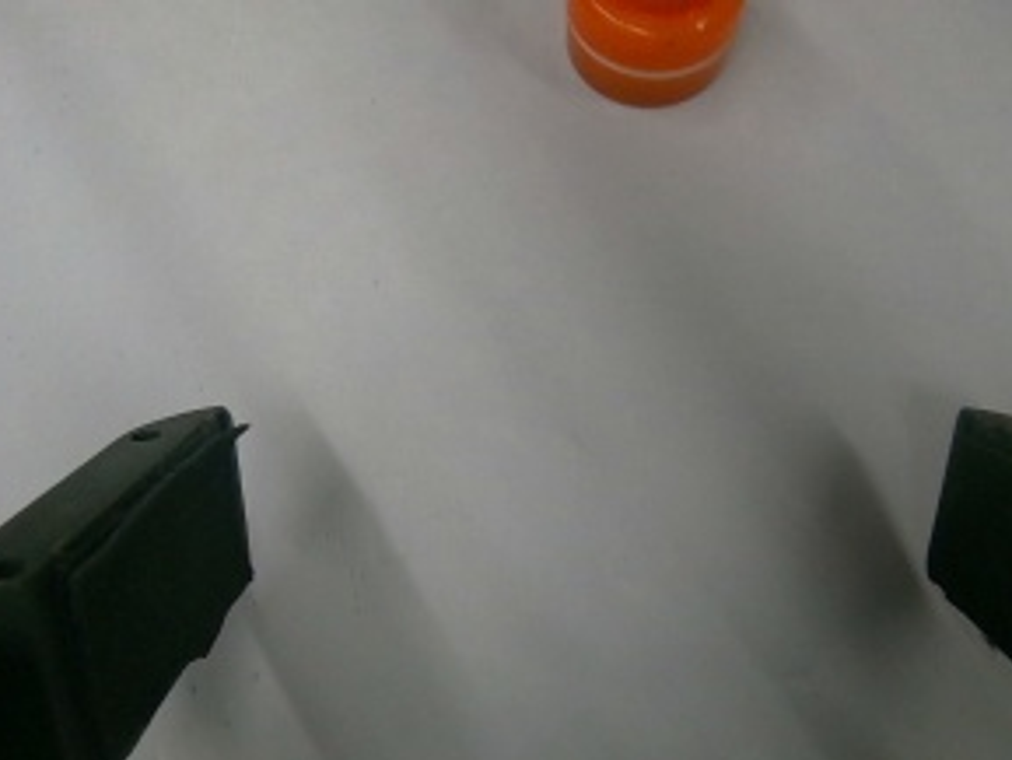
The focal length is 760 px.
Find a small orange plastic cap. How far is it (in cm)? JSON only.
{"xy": [653, 43], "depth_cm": 10.6}
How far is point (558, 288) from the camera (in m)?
0.115
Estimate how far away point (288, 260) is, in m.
0.115
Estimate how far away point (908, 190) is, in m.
0.118
